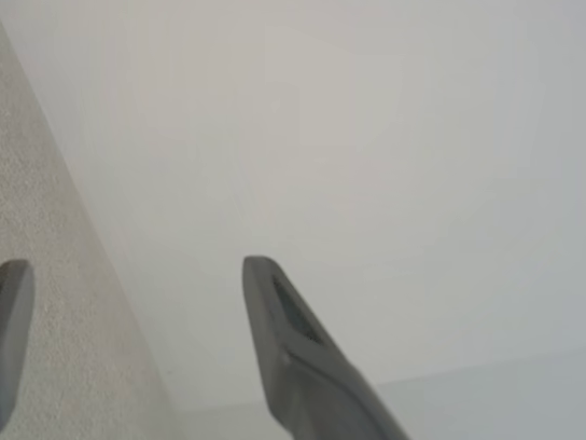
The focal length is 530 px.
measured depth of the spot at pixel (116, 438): 0.36 metres
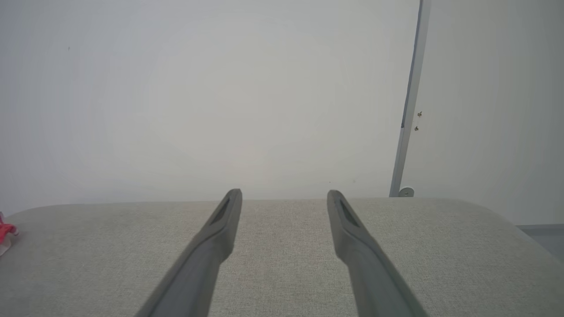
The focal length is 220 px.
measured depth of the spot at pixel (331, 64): 0.51 metres
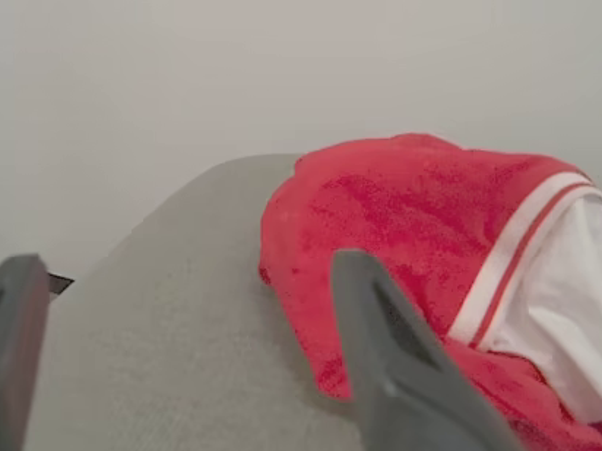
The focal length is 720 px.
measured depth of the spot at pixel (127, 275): 0.43 metres
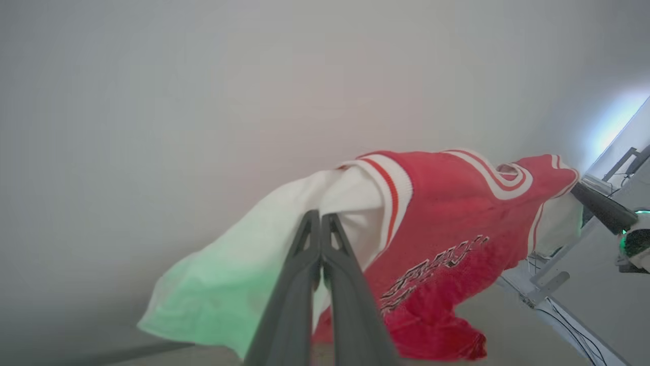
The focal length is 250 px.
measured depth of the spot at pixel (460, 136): 0.43 metres
